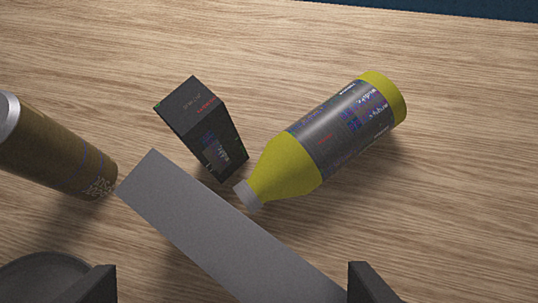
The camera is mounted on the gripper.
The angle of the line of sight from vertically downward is 24 degrees.
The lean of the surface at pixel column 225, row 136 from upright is 0 degrees.
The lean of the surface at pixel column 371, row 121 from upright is 50 degrees.
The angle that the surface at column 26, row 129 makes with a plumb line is 0 degrees.
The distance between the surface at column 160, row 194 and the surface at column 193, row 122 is 5.5 centimeters.
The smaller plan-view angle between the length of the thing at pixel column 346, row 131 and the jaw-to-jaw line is 35 degrees.
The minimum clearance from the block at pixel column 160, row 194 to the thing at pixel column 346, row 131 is 0.8 centimeters.
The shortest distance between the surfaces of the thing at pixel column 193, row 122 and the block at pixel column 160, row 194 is 1.6 centimeters.
